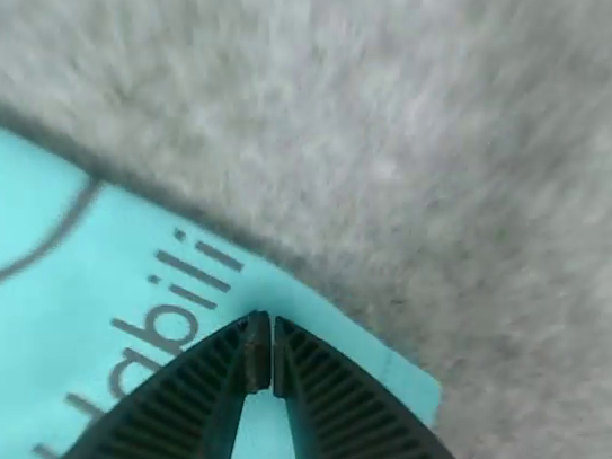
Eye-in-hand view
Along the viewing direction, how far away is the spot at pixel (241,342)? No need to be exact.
Close to 11 cm.
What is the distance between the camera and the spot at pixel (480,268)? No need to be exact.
Depth: 14 cm.
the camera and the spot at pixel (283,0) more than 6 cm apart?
Yep.
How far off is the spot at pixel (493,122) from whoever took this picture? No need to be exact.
Its depth is about 13 cm.
